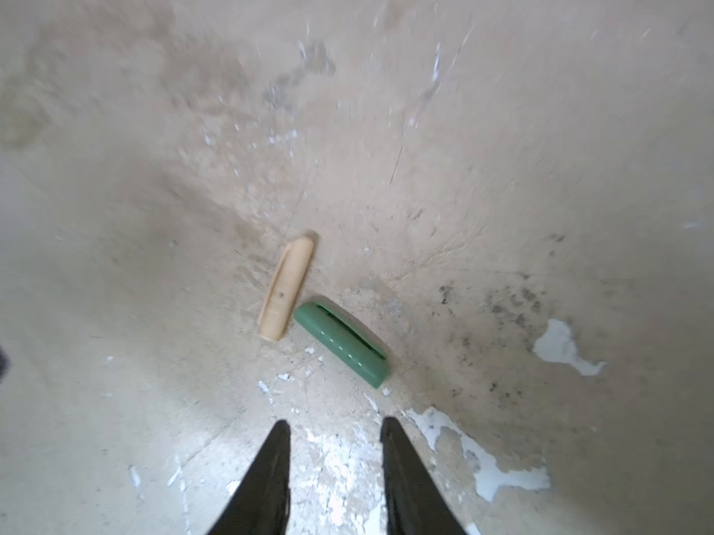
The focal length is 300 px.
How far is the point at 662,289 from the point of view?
163mm

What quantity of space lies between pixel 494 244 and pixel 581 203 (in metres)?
0.050

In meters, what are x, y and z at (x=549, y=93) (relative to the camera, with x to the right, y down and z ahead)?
(0.113, -0.097, 0.190)

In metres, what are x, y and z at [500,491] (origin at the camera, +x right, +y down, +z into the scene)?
(0.067, 0.100, 0.150)

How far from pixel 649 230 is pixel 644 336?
0.170 feet

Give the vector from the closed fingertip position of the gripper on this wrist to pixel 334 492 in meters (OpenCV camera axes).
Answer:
(-0.003, 0.058, 0.060)

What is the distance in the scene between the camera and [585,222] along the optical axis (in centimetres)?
17.2

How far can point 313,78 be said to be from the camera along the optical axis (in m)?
0.206

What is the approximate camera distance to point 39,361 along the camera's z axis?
180 mm

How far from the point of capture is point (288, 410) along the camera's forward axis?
164 millimetres

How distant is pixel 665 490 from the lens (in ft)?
0.479

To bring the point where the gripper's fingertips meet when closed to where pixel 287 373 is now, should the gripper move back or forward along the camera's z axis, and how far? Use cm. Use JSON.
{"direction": "forward", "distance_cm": 7.4}

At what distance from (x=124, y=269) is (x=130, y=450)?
10.4 cm

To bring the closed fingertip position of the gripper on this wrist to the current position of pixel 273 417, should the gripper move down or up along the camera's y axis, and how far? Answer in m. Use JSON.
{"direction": "down", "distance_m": 0.028}

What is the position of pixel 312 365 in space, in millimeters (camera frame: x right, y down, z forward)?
(-26, 51, 168)

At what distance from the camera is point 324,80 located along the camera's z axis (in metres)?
0.205

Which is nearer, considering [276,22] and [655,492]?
[655,492]

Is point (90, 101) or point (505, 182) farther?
point (90, 101)

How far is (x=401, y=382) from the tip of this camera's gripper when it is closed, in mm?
76

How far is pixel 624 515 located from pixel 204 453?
0.671 ft

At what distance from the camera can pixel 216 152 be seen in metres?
0.201

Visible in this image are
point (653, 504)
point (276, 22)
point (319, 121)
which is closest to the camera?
point (653, 504)

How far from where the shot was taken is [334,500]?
153mm

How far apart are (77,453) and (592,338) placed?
0.292 m

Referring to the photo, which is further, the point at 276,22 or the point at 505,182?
the point at 276,22

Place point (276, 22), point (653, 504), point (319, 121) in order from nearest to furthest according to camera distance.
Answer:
point (653, 504) → point (319, 121) → point (276, 22)

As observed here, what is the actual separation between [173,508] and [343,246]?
166mm
